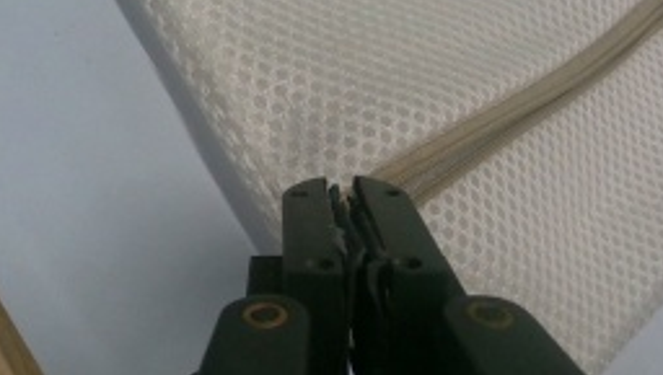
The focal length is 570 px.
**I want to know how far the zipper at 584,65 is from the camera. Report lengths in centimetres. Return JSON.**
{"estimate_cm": 17.9}

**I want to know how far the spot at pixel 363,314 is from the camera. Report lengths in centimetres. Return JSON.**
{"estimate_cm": 8.3}

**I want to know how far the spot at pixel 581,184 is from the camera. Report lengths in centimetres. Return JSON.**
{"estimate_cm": 16.7}

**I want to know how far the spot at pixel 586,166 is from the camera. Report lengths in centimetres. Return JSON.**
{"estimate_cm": 16.9}

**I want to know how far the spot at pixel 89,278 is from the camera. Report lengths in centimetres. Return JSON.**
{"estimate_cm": 11.5}

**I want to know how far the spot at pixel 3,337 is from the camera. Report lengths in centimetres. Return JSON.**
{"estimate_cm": 11.1}

